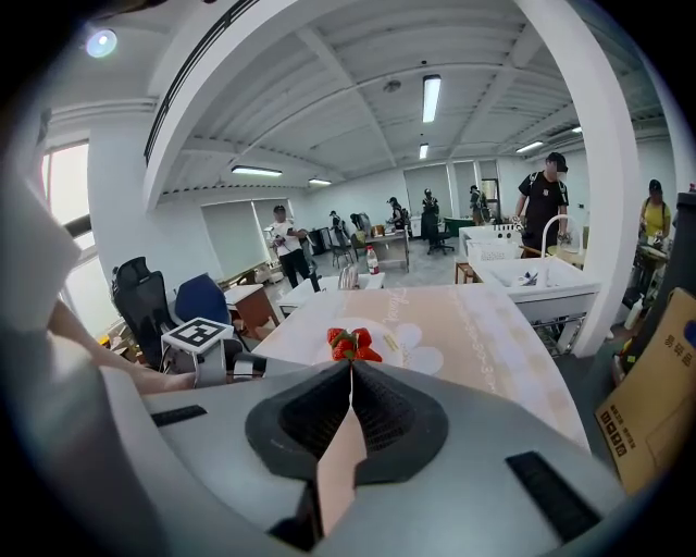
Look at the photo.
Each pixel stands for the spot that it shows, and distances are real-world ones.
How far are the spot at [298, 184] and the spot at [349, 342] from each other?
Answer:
574 cm
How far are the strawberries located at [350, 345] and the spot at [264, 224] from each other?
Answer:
522 cm
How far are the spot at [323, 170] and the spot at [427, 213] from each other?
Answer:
304 cm
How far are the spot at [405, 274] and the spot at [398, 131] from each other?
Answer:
308 cm
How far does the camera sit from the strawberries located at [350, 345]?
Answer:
20 cm
